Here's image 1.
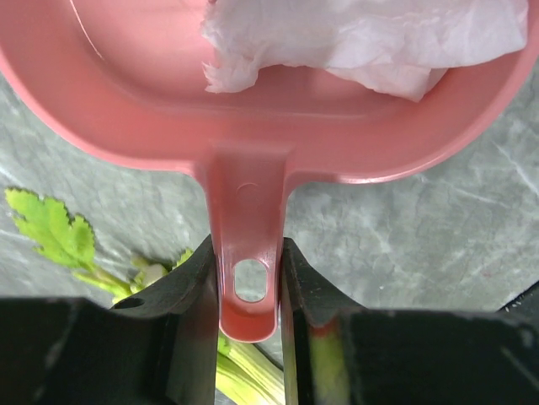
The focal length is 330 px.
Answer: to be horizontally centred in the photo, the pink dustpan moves right.
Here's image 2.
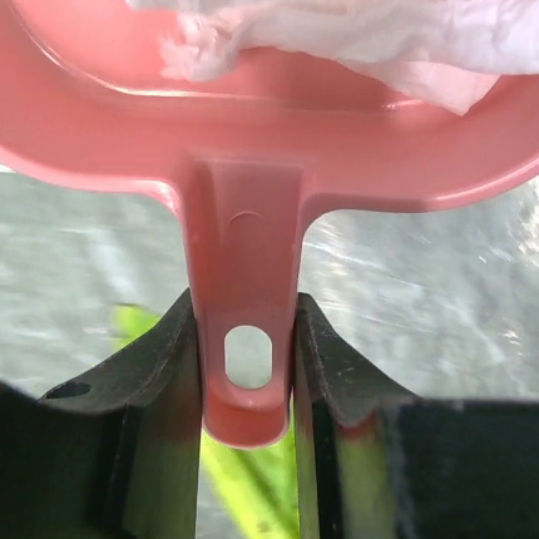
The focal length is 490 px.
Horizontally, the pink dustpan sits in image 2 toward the left.
